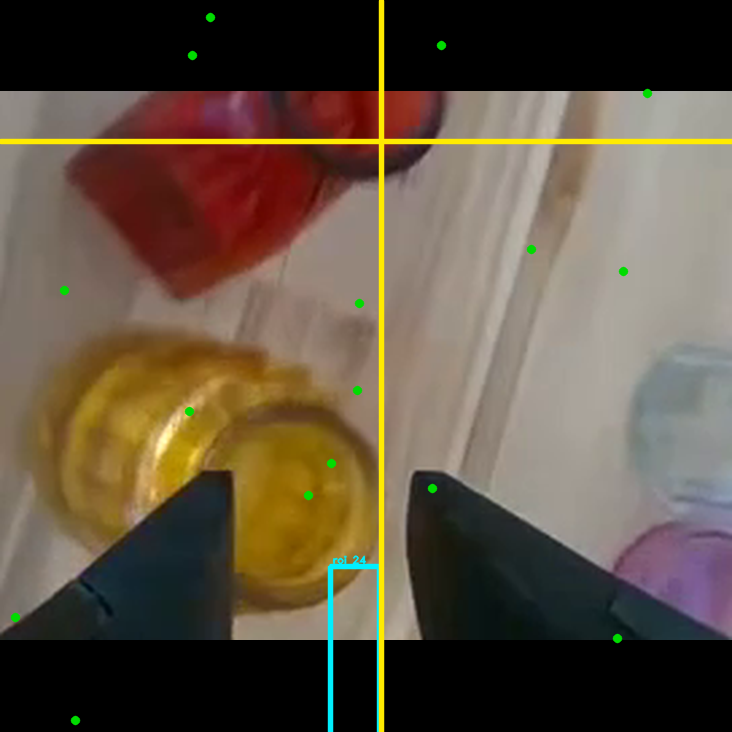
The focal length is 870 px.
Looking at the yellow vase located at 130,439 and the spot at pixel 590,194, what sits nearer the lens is the yellow vase located at 130,439.
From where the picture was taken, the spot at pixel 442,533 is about 9 cm away.
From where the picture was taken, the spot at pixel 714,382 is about 32 cm away.
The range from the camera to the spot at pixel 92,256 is 24 cm.
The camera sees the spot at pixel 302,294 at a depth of 27 cm.
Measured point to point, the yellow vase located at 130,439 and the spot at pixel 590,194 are 21 cm apart.
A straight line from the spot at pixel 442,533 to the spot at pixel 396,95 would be 10 cm long.
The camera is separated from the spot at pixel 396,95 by 16 cm.
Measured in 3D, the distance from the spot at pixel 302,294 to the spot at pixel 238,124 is 10 cm.
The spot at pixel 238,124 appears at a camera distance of 17 cm.
